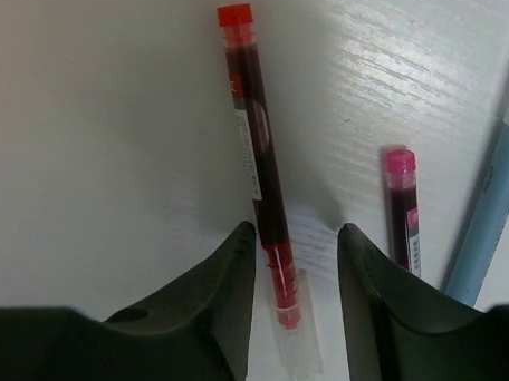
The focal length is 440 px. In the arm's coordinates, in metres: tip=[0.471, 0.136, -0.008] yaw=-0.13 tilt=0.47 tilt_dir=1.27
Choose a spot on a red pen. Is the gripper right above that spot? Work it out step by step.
Red pen: pixel (233, 17)
Spot straight below the gripper: (296, 233)
Error right in the picture ≈ -0.017 m
Error up in the picture ≈ 0.070 m
Picture right, in the arm's axes = (cos(yaw), sin(yaw)) = (cos(-0.13), sin(-0.13)) = (0.992, -0.130)
Picture up, in the arm's axes = (-sin(yaw), cos(yaw)) = (0.130, 0.992)
Move = error right · picture right + error up · picture up = -0.017 · (0.992, -0.130) + 0.070 · (0.130, 0.992) = (-0.008, 0.072) m
New position = tip + move = (0.471, 0.136) + (-0.008, 0.072) = (0.463, 0.208) m
Distance to move = √((-0.008)² + 0.072²) = 0.072 m
Lined up (within 0.02 m)? 0.072 ≥ 0.02, so no
